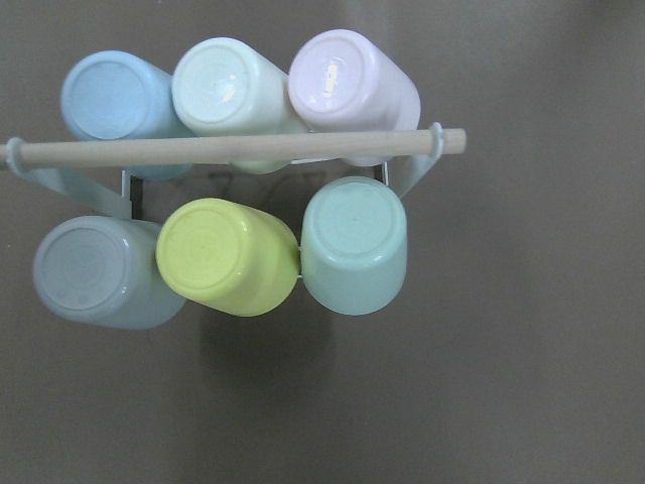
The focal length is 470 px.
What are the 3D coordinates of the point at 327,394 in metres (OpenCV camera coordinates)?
(0.003, 0.127, 0.397)

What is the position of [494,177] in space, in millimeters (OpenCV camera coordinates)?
(148, -58, 406)

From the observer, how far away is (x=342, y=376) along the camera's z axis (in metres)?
0.398

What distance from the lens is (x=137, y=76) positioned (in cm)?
27.6

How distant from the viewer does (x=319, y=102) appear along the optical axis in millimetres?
260

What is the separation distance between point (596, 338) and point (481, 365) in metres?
0.098

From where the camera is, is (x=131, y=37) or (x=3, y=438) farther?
(x=131, y=37)

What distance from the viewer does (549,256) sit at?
39.7 cm

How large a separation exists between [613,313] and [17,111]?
559 millimetres

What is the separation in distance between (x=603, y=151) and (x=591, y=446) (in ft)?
0.809

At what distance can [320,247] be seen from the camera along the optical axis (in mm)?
246

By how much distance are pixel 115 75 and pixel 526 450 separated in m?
0.408

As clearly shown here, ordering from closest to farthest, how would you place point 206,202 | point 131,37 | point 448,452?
point 206,202 → point 448,452 → point 131,37

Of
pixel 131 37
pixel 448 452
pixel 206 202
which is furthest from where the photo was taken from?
pixel 131 37

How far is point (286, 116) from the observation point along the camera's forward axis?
0.923ft

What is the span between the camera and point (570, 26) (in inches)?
16.55

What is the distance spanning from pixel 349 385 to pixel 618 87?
1.152ft

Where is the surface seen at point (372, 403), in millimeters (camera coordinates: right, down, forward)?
(42, 134, 394)

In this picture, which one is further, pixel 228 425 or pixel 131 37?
pixel 131 37

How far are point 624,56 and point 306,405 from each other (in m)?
0.415

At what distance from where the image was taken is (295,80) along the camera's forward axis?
0.264 meters

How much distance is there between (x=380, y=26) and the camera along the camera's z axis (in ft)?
1.398

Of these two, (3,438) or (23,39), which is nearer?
(3,438)
